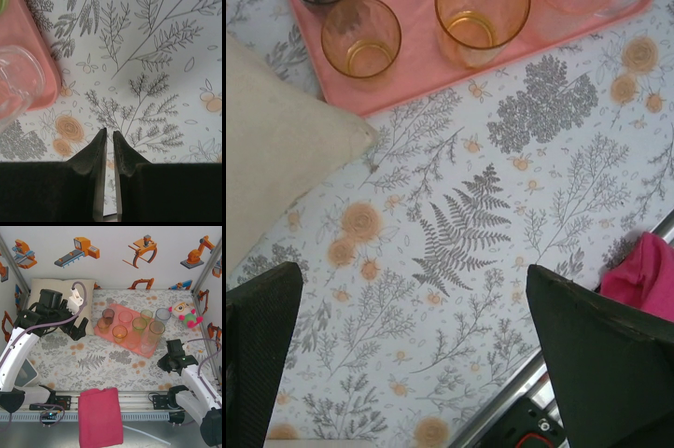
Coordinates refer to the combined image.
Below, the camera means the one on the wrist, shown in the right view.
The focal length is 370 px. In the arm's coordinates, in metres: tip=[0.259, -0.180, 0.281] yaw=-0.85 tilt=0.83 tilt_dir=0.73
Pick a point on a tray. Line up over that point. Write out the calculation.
Tray: pixel (413, 80)
Where the gripper would land: (417, 232)
Offset right in the picture: about -0.005 m
Offset up in the picture: about 0.170 m
Picture right, in the arm's axes = (cos(yaw), sin(yaw)) = (cos(-0.85), sin(-0.85)) = (0.660, -0.751)
Picture up, in the arm's axes = (-sin(yaw), cos(yaw)) = (0.751, 0.660)
Move = offset right * picture right + offset up * picture up = -0.005 * (0.660, -0.751) + 0.170 * (0.751, 0.660) = (0.124, 0.116) m
Target = tip + move = (0.259, -0.180) + (0.124, 0.116) = (0.383, -0.064) m
Distance to move = sqrt(0.124^2 + 0.116^2) = 0.170 m
Lined up before the move (within 0.02 m)? 0.170 >= 0.02, so no
